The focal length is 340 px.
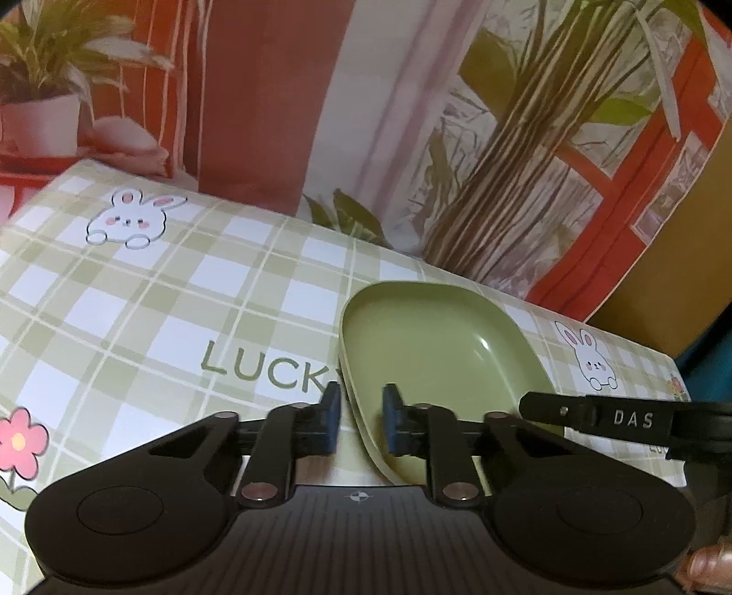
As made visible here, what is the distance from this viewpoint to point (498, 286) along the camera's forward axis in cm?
36.2

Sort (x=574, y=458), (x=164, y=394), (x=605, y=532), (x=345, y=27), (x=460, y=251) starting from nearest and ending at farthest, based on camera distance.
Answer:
1. (x=605, y=532)
2. (x=574, y=458)
3. (x=164, y=394)
4. (x=345, y=27)
5. (x=460, y=251)

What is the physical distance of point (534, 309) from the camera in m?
0.331

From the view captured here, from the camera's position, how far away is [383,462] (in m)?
0.141

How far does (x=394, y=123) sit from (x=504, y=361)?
19.5 cm

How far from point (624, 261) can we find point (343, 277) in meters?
0.313

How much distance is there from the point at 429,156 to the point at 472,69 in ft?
0.281

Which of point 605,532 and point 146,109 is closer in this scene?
point 605,532

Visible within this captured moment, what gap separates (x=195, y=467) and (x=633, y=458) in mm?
339

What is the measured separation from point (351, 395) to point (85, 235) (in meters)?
0.219

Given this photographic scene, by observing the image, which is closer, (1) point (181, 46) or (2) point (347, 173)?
(1) point (181, 46)

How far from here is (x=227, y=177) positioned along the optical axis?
0.970 feet

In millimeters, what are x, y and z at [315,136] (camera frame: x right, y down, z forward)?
(-39, -137, 260)

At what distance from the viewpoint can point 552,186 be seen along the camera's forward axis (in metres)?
0.265

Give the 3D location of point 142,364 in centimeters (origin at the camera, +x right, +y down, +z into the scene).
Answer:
(-11.2, 3.1, 14.8)

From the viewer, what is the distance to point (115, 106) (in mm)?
217

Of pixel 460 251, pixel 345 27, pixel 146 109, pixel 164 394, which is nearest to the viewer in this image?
pixel 164 394

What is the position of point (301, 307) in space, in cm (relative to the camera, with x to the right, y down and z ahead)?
(-3.8, 0.3, 21.4)

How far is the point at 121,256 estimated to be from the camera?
18.8cm

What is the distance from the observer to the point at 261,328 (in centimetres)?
19.2

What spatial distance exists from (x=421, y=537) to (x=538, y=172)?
0.975ft

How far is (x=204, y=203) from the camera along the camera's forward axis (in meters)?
0.265

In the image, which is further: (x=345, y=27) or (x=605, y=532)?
(x=345, y=27)
